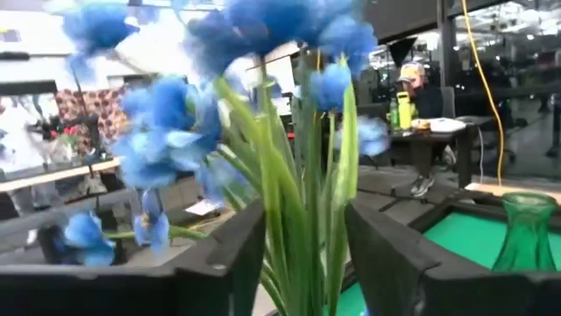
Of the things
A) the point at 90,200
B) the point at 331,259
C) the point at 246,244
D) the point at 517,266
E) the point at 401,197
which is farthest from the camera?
the point at 401,197

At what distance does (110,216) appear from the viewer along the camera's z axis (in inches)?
91.30

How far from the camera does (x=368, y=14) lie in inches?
122.97

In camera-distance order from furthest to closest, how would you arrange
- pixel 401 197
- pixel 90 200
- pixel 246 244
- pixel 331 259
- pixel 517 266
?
pixel 401 197, pixel 90 200, pixel 517 266, pixel 331 259, pixel 246 244

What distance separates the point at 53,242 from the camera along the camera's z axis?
6.705ft

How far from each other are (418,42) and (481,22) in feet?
1.883

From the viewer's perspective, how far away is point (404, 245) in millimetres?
68

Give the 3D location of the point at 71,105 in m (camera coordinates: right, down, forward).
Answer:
(-1.948, -0.506, 2.585)

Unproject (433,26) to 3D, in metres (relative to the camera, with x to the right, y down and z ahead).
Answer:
(1.522, -1.356, 2.848)

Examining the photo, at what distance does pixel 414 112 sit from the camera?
2080 millimetres

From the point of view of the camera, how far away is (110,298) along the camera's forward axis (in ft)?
0.116

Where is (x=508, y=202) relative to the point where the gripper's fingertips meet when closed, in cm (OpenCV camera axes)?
(19.0, 1.8, 13.9)

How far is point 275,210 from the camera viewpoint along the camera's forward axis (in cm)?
10.5

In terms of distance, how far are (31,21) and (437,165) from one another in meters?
3.959

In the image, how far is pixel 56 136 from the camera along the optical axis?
2.507 metres

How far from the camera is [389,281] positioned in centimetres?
7.1

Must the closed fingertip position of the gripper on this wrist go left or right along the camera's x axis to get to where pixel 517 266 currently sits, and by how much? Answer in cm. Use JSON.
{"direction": "right", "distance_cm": 20.0}

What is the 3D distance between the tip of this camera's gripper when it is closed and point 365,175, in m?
3.467

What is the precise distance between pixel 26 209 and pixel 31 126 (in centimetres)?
75.1

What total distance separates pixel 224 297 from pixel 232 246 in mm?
15

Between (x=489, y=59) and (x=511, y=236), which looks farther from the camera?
(x=489, y=59)

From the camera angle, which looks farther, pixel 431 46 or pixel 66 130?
pixel 431 46

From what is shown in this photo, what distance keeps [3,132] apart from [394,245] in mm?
3287

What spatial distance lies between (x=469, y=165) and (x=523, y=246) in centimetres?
189.6

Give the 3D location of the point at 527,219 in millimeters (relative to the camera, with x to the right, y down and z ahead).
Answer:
(209, 50, 240)

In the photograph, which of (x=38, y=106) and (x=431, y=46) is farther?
(x=431, y=46)

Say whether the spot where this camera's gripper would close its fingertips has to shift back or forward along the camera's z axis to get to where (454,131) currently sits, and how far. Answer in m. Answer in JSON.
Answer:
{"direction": "forward", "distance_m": 1.507}
